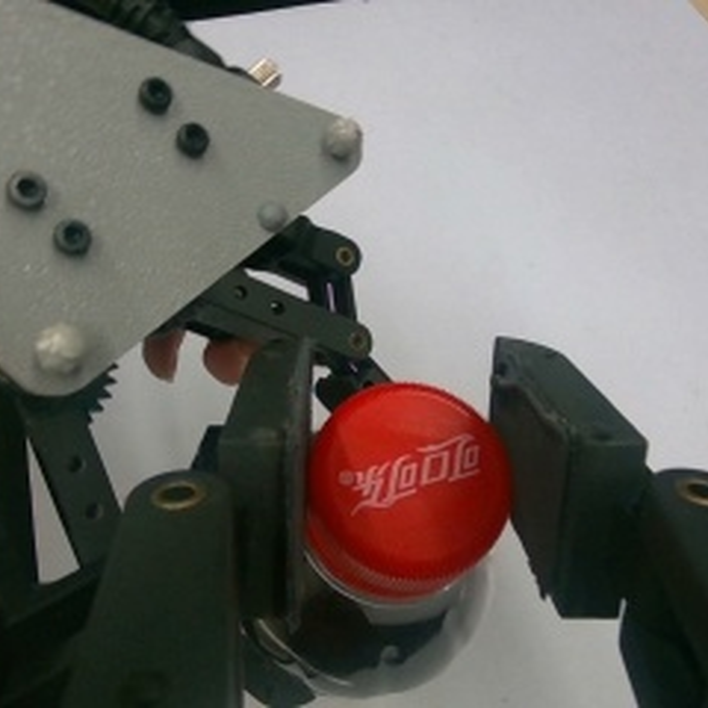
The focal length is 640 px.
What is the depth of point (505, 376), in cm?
9.4
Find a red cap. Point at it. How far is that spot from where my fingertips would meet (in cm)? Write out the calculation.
Where the fingertips would meet: at (394, 390), depth: about 11.2 cm
Red cap: at (408, 494), depth: about 8.4 cm
Forward = object depth - fingertip depth = 8.4 - 11.2 = -2.8 cm
Right of the fingertips: about 0.0 cm
Down from the fingertips: about 1.2 cm
Total distance = sqrt(forward^2 + right^2 + down^2) = sqrt((-2.8)^2 + 0.0^2 + 1.2^2) = 3.0 cm
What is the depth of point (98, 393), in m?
0.132
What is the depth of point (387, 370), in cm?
31.5
